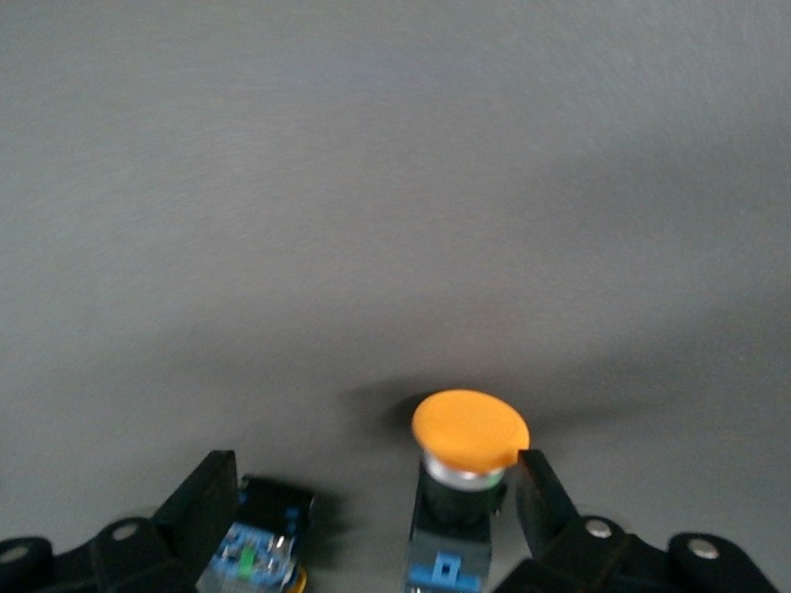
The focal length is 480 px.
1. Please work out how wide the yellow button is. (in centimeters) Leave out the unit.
4.0
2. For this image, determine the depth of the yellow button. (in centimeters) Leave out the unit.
16.3
